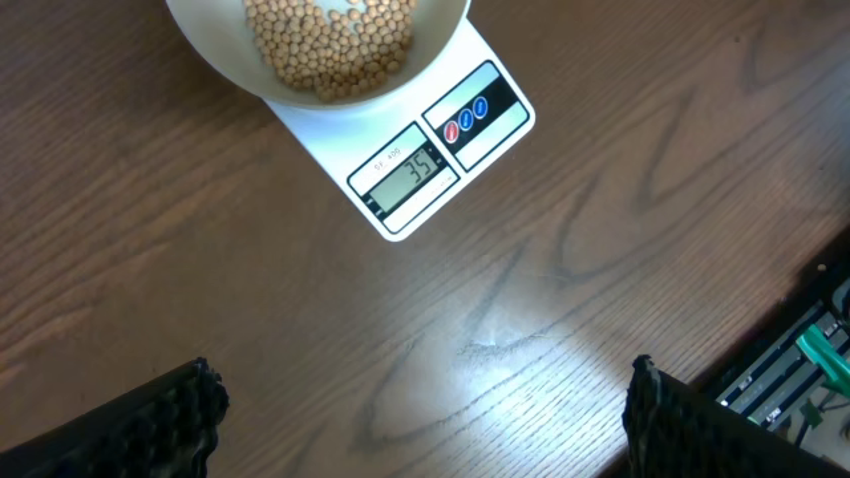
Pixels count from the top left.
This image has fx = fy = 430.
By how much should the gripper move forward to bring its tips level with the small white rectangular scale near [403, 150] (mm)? Approx. 243 millimeters.
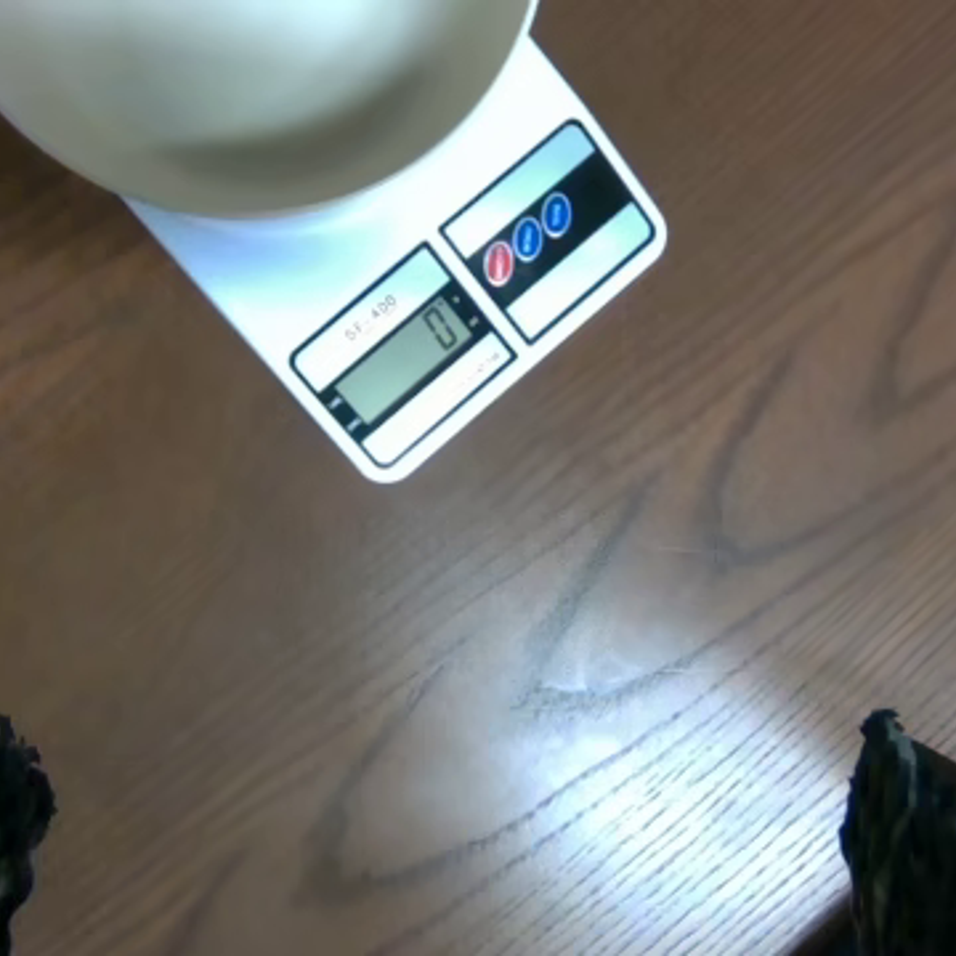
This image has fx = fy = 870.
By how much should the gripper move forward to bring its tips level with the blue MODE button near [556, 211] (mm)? Approx. 264 millimeters.
